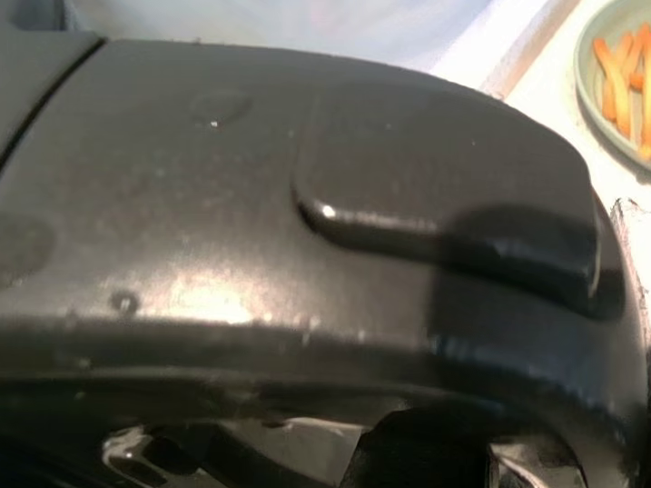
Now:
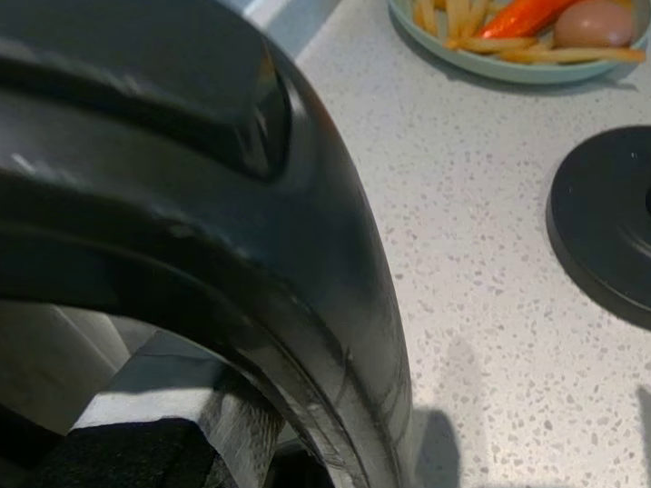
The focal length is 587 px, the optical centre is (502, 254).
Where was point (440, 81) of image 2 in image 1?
[628, 184]
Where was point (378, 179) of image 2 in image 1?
hidden
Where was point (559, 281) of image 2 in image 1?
out of view
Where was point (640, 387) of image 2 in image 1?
out of view
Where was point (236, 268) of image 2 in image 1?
on the gripper
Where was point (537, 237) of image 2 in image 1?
out of view
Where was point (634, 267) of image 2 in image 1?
out of view
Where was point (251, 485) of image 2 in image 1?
on the gripper
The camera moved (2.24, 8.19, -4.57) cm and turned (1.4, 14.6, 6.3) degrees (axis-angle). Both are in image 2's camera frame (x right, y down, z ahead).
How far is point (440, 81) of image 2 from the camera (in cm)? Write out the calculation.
Same point in image 1: (628, 184)
Lens distortion: small
Without the rotation = (628, 184) rotated by (-1.4, -14.6, -6.3) degrees = (469, 195)
Disparity in y = 195 − 81 = 114 px
Pixels from centre = 195 − 254 = -59 px
Depth = (focal length × move down − pixels from centre × move ahead) ÷ disparity = (587 × 8.19 − (-59) × (-4.57)) ÷ 114 = (4807.53 − 269.63) ÷ 114 = 4537.9 ÷ 114 = 39.8 cm
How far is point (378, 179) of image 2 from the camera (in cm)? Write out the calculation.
Same point in image 1: hidden, so can't triangulate
Estimated depth ≈ 33.3 cm
